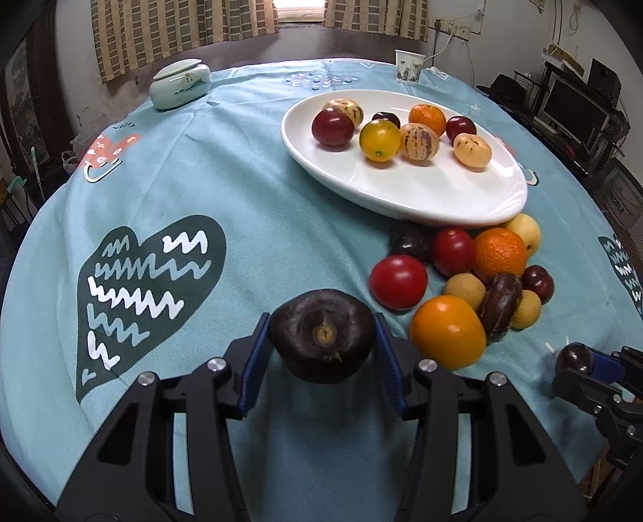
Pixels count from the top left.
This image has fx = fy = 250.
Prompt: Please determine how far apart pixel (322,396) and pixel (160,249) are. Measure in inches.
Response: It's about 5.9 in.

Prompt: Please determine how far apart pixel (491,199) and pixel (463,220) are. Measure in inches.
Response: It's about 3.7 in.

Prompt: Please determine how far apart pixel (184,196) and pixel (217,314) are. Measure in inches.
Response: It's about 4.9 in.

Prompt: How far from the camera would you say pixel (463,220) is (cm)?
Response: It's roughly 13.6 cm from the lens.

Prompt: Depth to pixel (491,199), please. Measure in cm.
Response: Roughly 19.0 cm.

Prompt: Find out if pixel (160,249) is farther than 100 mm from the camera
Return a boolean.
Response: true

